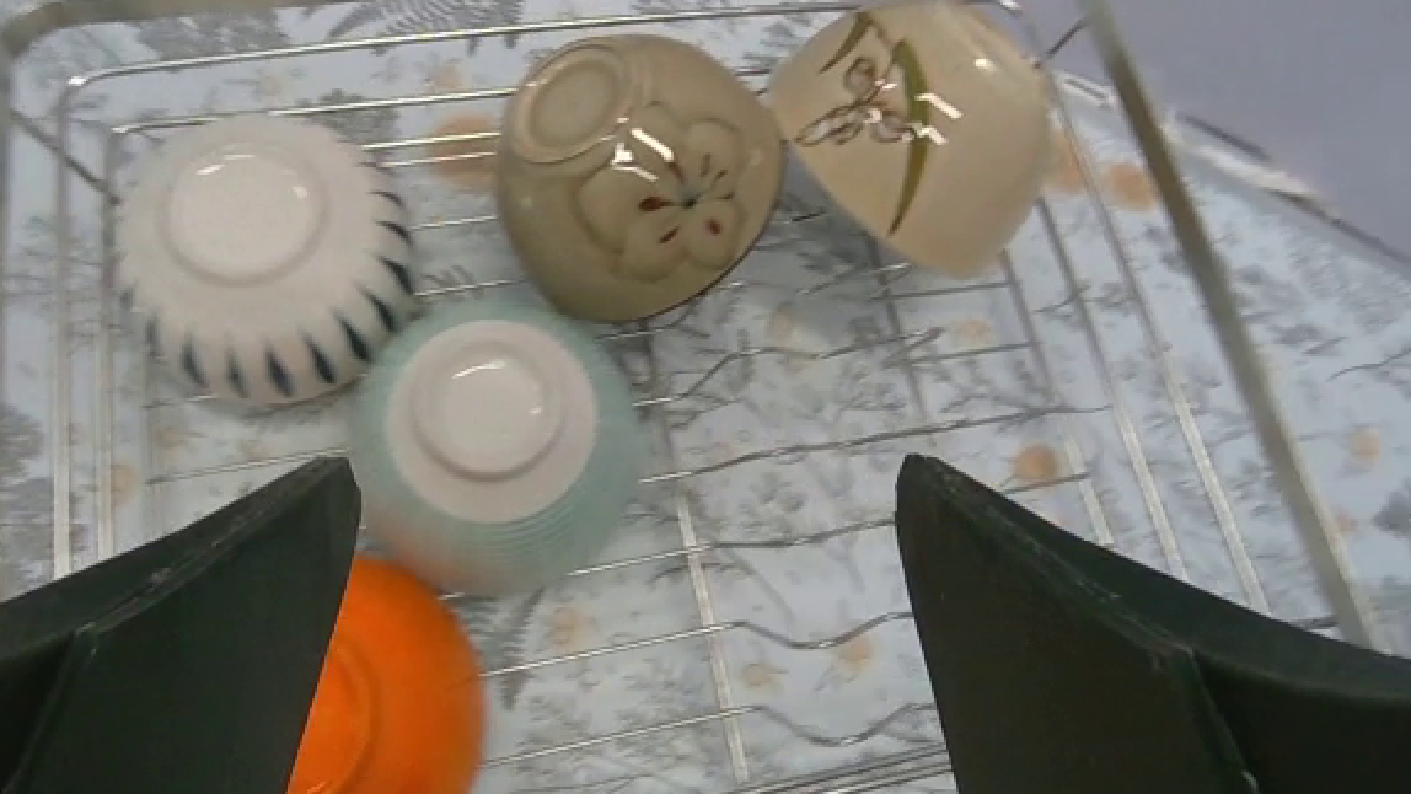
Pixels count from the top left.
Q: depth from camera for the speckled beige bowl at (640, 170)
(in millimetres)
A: 315
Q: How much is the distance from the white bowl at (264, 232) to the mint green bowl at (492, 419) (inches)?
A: 4.1
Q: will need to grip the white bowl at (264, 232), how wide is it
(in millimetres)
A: 99
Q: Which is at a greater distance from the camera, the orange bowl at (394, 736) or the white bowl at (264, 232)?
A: white bowl
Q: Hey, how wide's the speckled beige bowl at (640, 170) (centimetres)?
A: 10.0
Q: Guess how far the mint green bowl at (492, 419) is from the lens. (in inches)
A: 12.3
